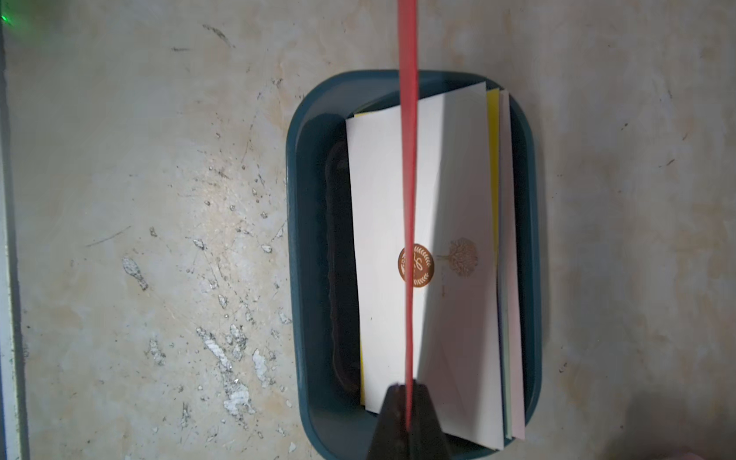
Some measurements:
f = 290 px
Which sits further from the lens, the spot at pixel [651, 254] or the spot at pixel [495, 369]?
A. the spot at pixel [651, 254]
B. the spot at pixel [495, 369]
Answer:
A
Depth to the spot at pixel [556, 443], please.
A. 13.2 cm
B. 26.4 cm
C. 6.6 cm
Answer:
B
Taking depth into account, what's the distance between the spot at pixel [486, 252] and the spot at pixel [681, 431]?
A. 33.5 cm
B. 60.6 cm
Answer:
A
